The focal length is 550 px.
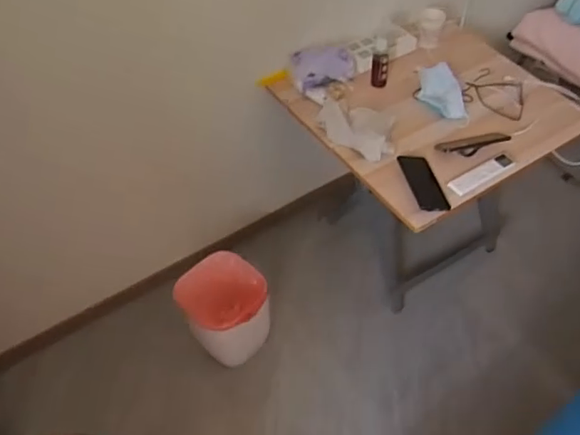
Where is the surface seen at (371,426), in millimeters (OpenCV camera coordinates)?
(217, 557, 1416)

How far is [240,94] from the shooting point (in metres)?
1.63

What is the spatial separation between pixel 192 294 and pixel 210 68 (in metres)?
0.63

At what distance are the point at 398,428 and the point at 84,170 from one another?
3.583 feet

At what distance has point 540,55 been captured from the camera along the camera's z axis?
1815mm

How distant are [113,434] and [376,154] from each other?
941mm

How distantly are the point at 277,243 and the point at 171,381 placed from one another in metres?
0.50

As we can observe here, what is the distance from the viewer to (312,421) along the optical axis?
1.43 m

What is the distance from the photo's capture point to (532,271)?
5.746 feet

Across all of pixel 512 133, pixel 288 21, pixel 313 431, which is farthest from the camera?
pixel 288 21

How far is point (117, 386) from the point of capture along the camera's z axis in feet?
4.72

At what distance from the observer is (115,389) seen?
1434 millimetres

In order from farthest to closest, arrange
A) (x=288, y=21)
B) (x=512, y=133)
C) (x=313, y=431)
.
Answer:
1. (x=288, y=21)
2. (x=313, y=431)
3. (x=512, y=133)

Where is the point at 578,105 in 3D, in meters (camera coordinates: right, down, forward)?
(0.736, -0.284, 1.365)

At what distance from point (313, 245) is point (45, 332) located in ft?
2.54

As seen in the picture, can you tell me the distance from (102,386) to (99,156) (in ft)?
2.00

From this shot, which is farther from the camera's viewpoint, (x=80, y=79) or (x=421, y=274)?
(x=421, y=274)

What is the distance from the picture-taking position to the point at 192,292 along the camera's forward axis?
4.651 ft

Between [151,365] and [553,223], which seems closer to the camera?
[151,365]

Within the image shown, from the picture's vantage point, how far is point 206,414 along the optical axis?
4.655 ft

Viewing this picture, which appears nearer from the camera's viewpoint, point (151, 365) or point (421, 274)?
point (151, 365)

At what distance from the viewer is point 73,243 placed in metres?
1.58

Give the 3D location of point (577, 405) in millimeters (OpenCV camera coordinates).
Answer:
(532, 348, 949)
